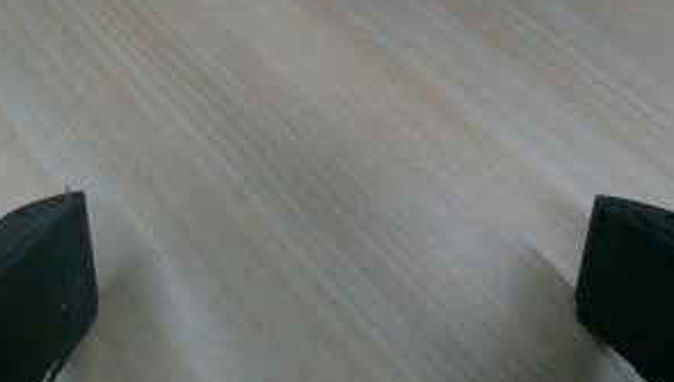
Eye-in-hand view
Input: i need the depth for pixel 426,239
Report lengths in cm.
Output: 10.6
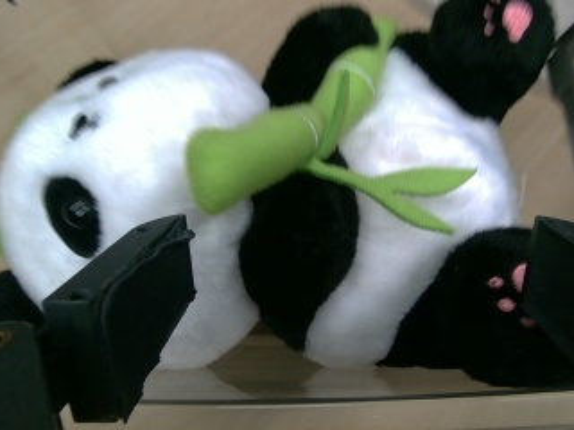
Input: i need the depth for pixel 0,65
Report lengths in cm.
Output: 27.9
